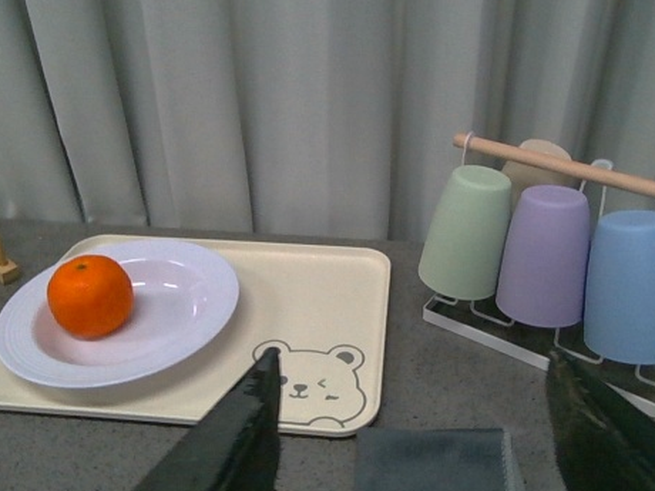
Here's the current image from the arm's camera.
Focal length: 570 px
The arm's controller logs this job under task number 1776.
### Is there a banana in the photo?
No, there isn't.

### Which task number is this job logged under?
The job is logged under task number 1776.

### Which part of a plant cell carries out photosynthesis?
Photosynthesis takes place in the chloroplasts.

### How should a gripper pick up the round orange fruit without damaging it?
Close around its sides gently, using just enough force to lift it without squashing it.

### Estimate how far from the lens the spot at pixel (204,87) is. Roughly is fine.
Looks like 631 millimeters.

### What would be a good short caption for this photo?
Tabletop with fruit and pastel cups

